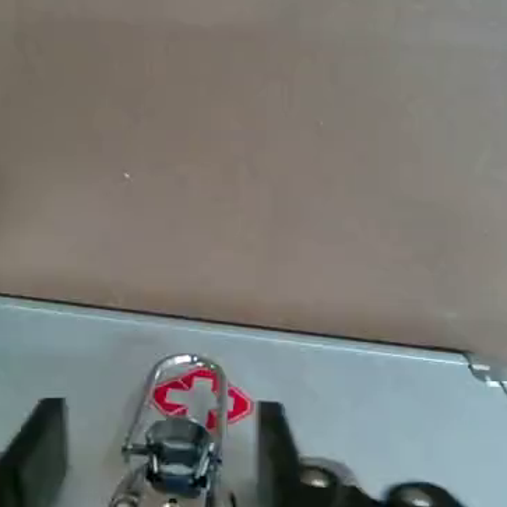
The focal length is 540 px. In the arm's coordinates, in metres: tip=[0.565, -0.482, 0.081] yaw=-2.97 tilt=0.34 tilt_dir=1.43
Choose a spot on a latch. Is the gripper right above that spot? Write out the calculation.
Latch: pixel (175, 444)
Going straight down, the gripper lands at: (162, 425)
Gap right in the image ~ 0.006 m
Gap up in the image ~ 0.008 m (as if seen from straight overhead; perspective puts the point's pixel below the landing spot)
Image right, in the arm's axes = (cos(yaw), sin(yaw)) = (cos(-2.97), sin(-2.97)) = (-0.985, -0.171)
Image up, in the arm's axes = (-sin(yaw), cos(yaw)) = (0.171, -0.985)
Move = gap right * image right + gap up * image up = 0.006 * (-0.985, -0.171) + 0.008 * (0.171, -0.985) = (-0.005, -0.009) m
Target = tip + move = (0.565, -0.482) + (-0.005, -0.009) = (0.560, -0.491) m
Length of the move = sqrt((-0.005)**2 + (-0.009)**2) = 0.010 m
Lined up (within 0.02 m)? 0.010 < 0.02, so yes
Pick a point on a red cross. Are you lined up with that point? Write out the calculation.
Red cross: pixel (199, 400)
Going straight down, the gripper lands at: (162, 425)
Gap right in the image ~ 0.009 m
Gap up in the image ~ -0.008 m (as if seen from straight overhead; perspective puts the point's pixel above the landing spot)
Image right, in the arm's axes = (cos(yaw), sin(yaw)) = (cos(-2.97), sin(-2.97)) = (-0.985, -0.171)
Image up, in the arm's axes = (-sin(yaw), cos(yaw)) = (0.171, -0.985)
Move = gap right * image right + gap up * image up = 0.009 * (-0.985, -0.171) + (-0.008) * (0.171, -0.985) = (-0.010, 0.006) m
Target = tip + move = (0.565, -0.482) + (-0.010, 0.006) = (0.555, -0.476) m
Length of the move = sqrt((-0.010)**2 + 0.006**2) = 0.012 m
Lined up (within 0.02 m)? 0.012 < 0.02, so yes
